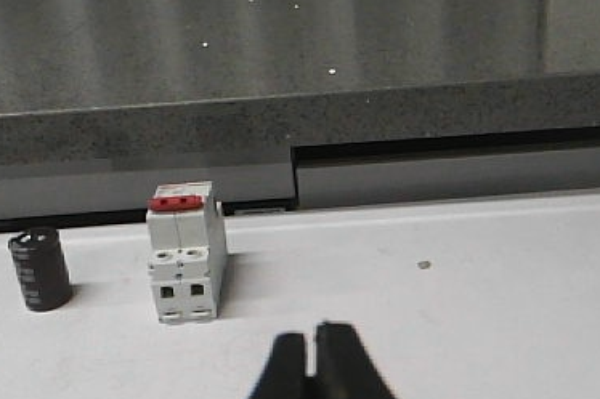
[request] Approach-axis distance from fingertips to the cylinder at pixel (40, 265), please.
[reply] 337 mm
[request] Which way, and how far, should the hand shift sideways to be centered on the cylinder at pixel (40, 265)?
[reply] 169 mm to the left
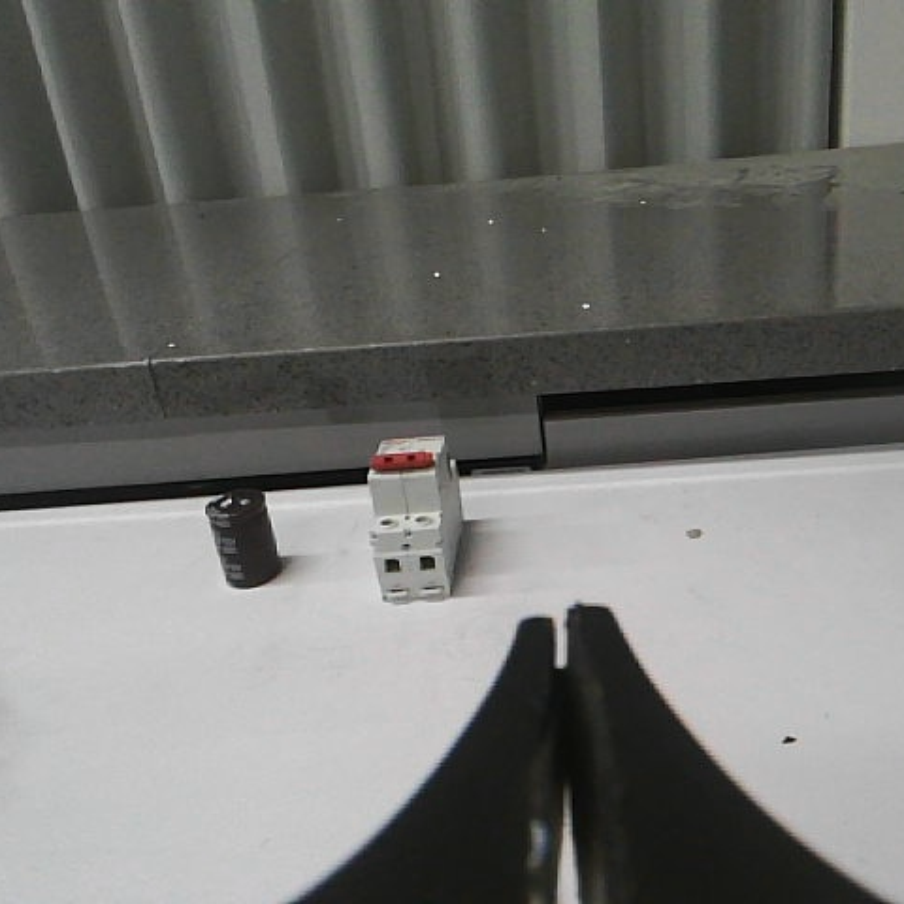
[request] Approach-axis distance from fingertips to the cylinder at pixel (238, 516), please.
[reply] 337 mm
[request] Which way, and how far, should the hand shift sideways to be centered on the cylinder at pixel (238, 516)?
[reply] 171 mm to the left
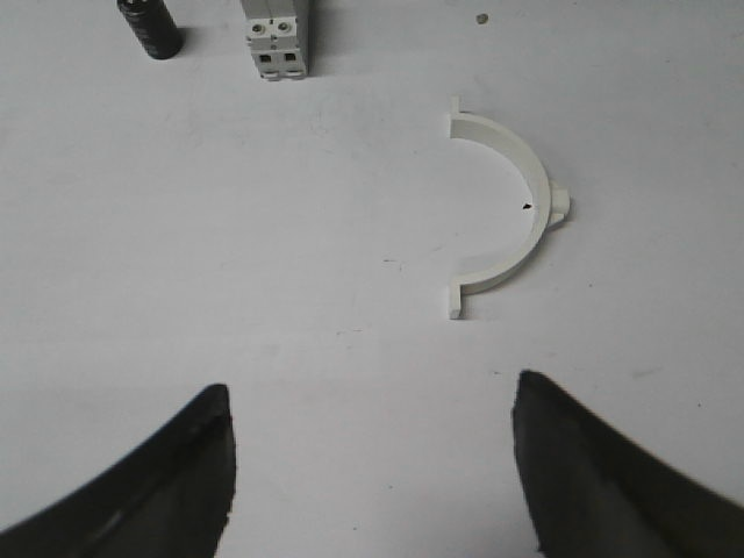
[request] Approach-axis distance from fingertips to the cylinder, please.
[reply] 340 mm
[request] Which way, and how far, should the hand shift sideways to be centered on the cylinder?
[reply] 160 mm to the left
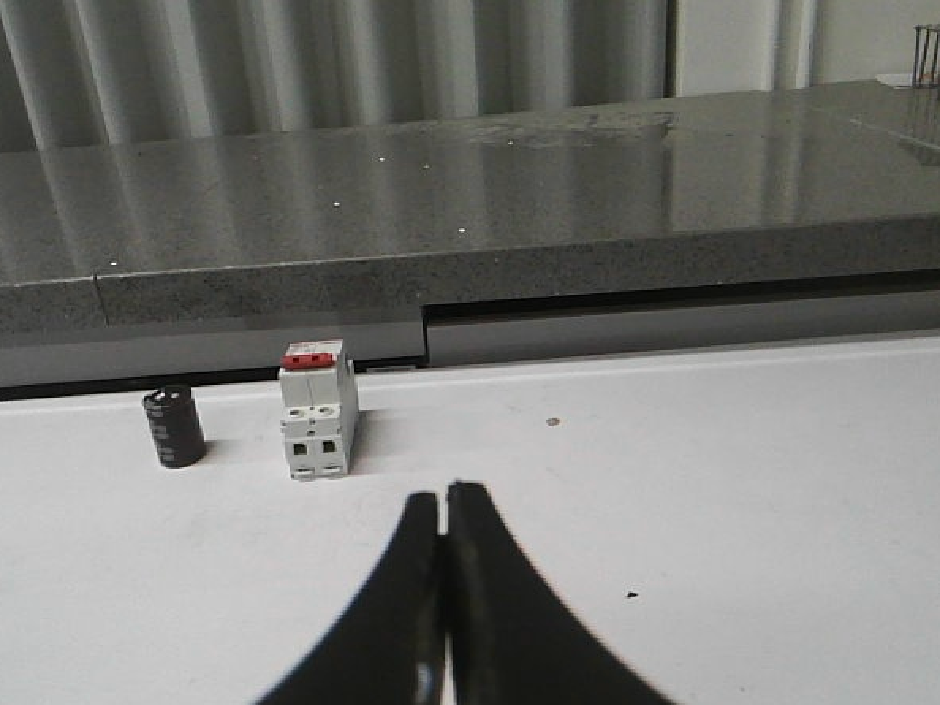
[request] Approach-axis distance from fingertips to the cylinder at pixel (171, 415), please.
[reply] 337 mm
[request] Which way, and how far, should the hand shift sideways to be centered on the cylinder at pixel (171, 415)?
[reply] 172 mm to the left
